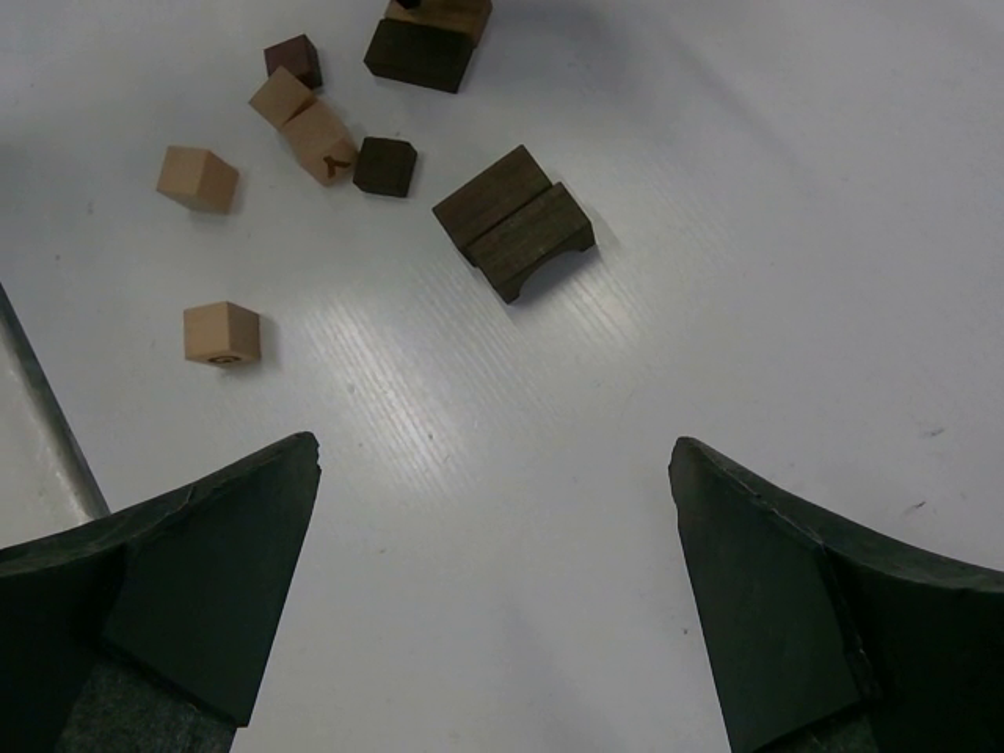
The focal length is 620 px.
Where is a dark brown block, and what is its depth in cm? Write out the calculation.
Pixel: (294, 54)
Edges: (266, 70), (317, 60)
Span in the image = sqrt((317 - 266)^2 + (70 - 60)^2) = 52 px
Physical span: about 3.3 cm
Distance from the camera = focal length * physical span / span in the image = 620 * 3.3 / 52 = 39.3 cm
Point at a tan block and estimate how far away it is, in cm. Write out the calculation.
Pixel: (221, 330)
Edges: (221, 303), (221, 366)
Span in the image = 366 - 303 = 63 px
Physical span: about 3.6 cm
Distance from the camera = focal length * physical span / span in the image = 620 * 3.6 / 63 = 35.4 cm
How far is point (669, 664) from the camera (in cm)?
29.6
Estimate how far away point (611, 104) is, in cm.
34.6
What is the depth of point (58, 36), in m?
0.444
